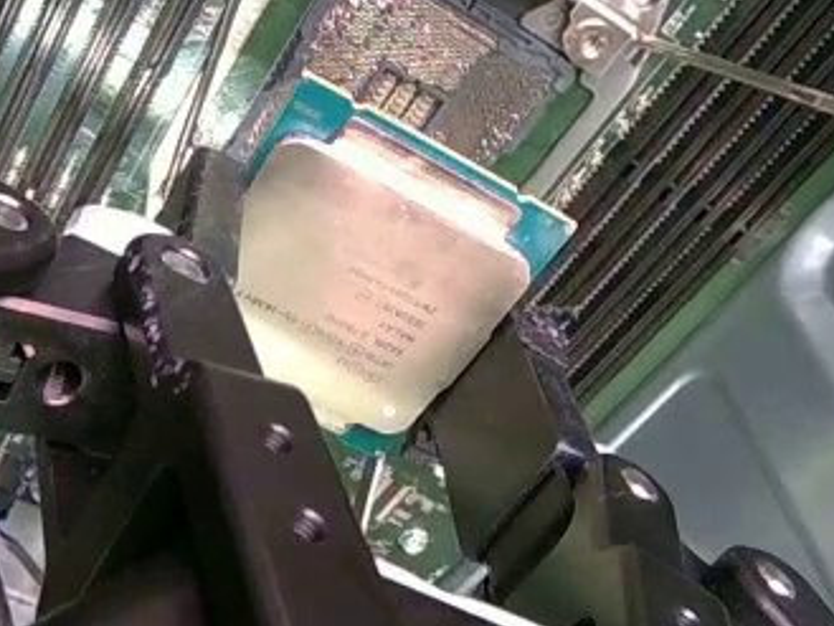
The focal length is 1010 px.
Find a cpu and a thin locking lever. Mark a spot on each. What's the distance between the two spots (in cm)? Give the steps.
Cpu: pixel (371, 277), depth ≈ 14.4 cm
Thin locking lever: pixel (776, 89), depth ≈ 15.3 cm
Offset across the image ≈ 7.0 cm
Depth offset = 15.3 − 14.4 = 0.9 cm
Straight-line distance = √(offset across the image² + depth offset²) = √(7.0² + 0.9²) = 7.1 cm
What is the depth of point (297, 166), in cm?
13.5
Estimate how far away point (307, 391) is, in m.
0.157
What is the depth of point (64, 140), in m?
0.208
